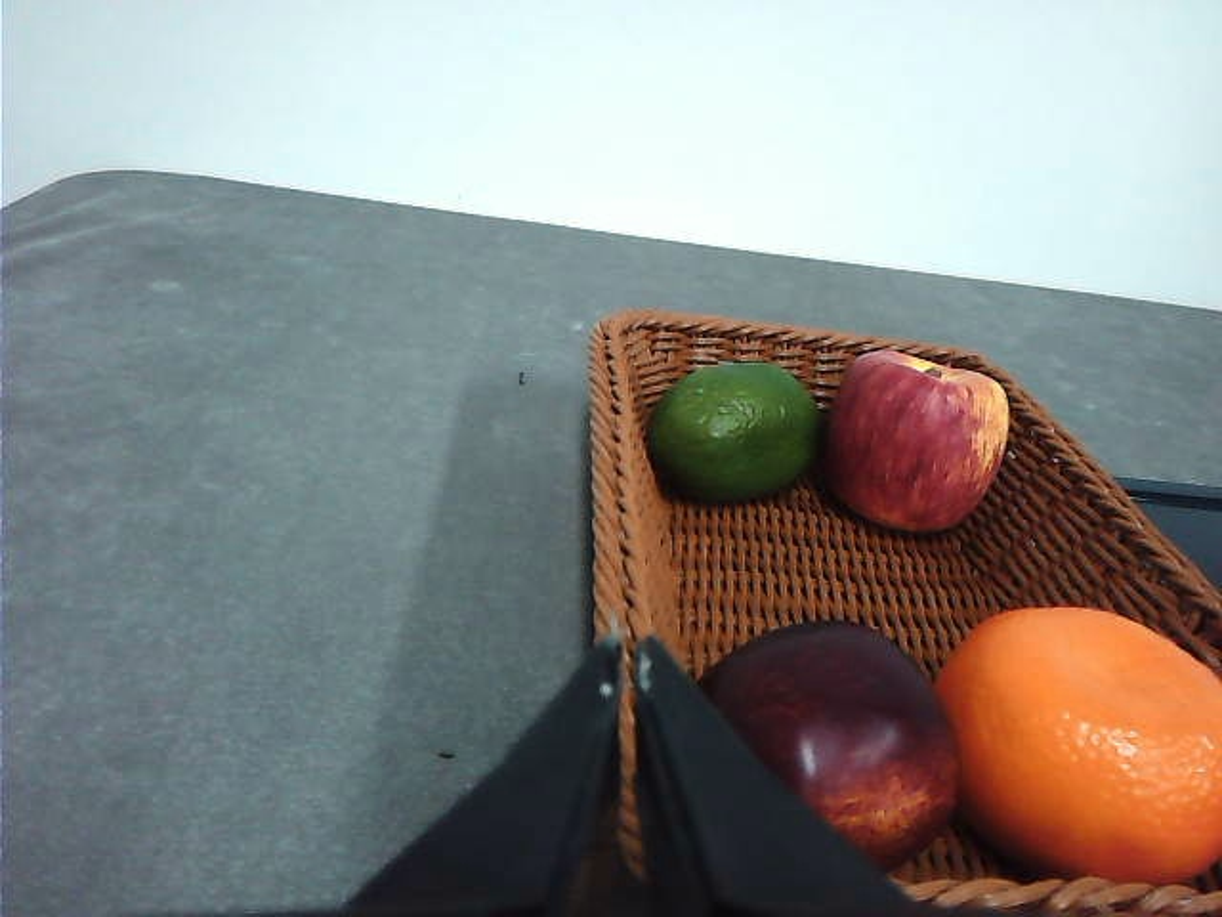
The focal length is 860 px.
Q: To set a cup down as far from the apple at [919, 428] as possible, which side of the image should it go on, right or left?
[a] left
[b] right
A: a
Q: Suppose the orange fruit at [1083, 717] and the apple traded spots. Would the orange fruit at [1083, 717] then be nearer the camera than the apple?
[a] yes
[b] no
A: b
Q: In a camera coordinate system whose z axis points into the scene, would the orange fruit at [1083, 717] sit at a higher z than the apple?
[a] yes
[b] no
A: b
